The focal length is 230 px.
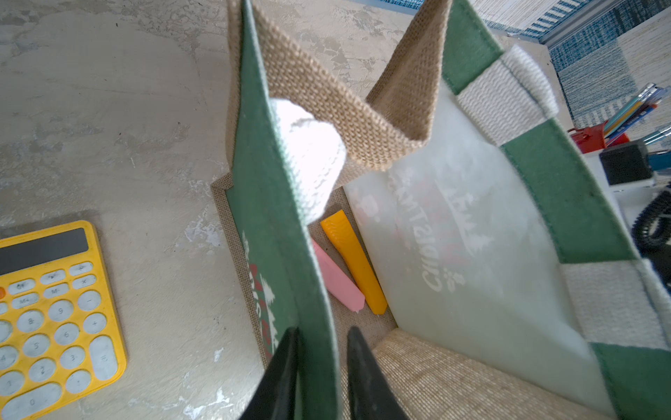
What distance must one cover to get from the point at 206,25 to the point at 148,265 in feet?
0.960

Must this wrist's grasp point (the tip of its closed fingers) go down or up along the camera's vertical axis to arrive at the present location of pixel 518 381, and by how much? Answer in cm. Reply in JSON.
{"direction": "down", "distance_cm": 6.0}

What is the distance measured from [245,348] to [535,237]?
27.3 cm

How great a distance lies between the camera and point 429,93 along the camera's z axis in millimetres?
99

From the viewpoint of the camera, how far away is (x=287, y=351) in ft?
0.257

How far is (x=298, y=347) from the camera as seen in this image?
0.089 meters

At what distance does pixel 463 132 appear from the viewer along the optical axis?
158 mm

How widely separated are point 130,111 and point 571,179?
38.4 cm

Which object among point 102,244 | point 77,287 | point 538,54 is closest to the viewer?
point 77,287

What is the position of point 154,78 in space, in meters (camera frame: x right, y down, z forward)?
(-0.202, -0.139, 0.280)

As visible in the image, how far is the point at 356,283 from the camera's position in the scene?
0.311 m

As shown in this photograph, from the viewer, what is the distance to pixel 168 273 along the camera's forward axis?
0.803 feet

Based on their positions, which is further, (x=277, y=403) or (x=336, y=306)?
(x=336, y=306)

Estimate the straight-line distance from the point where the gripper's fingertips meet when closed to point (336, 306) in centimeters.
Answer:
21.1

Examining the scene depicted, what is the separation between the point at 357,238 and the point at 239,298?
0.163m

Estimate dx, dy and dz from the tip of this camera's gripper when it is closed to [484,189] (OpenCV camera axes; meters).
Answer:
(0.111, -0.060, 0.067)

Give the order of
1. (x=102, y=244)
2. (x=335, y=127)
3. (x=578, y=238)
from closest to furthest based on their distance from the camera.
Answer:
1. (x=335, y=127)
2. (x=578, y=238)
3. (x=102, y=244)

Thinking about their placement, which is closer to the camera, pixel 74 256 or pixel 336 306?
pixel 74 256

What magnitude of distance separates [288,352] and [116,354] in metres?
0.234

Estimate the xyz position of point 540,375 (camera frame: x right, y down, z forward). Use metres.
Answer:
(0.138, 0.102, 0.150)

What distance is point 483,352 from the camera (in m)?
0.186

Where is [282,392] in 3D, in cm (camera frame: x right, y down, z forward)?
(-1.1, 4.8, 6.4)

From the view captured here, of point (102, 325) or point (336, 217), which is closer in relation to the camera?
point (102, 325)

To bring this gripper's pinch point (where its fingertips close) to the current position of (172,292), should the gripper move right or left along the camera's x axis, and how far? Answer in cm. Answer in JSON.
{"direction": "left", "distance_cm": 15.6}

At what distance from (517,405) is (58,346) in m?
0.345

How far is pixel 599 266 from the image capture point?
0.120 m

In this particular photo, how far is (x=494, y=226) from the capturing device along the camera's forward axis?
16.3 centimetres
